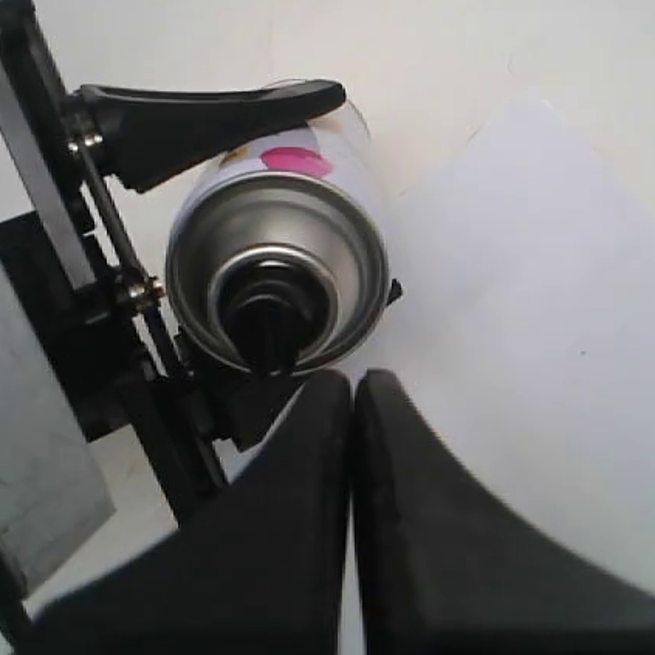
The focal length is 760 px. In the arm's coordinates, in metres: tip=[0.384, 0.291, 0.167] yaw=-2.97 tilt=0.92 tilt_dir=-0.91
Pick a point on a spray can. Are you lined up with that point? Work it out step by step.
Spray can: at (277, 271)
Spot straight below the gripper: (611, 542)
Error right in the picture ≈ -0.044 m
Error up in the picture ≈ 0.056 m
Picture right, in the arm's axes = (cos(yaw), sin(yaw)) = (cos(-2.97), sin(-2.97)) = (-0.985, -0.171)
Picture up, in the arm's axes = (-sin(yaw), cos(yaw)) = (0.171, -0.985)
Move = error right * picture right + error up * picture up = -0.044 * (-0.985, -0.171) + 0.056 * (0.171, -0.985) = (0.053, -0.048) m
Target = tip + move = (0.384, 0.291) + (0.053, -0.048) = (0.437, 0.243) m
Distance to move = sqrt(0.053^2 + (-0.048)^2) = 0.072 m
Lined up (within 0.02 m)? 0.072 >= 0.02, so no
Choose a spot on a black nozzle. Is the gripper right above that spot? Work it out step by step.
Black nozzle: at (271, 302)
Spot straight below the gripper: (611, 542)
Error right in the picture ≈ -0.044 m
Error up in the picture ≈ 0.047 m
Picture right, in the arm's axes = (cos(yaw), sin(yaw)) = (cos(-2.97), sin(-2.97)) = (-0.985, -0.171)
Picture up, in the arm's axes = (-sin(yaw), cos(yaw)) = (0.171, -0.985)
Move = error right * picture right + error up * picture up = -0.044 * (-0.985, -0.171) + 0.047 * (0.171, -0.985) = (0.051, -0.039) m
Target = tip + move = (0.384, 0.291) + (0.051, -0.039) = (0.435, 0.252) m
Distance to move = sqrt(0.051^2 + (-0.039)^2) = 0.064 m
Lined up (within 0.02 m)? 0.064 >= 0.02, so no
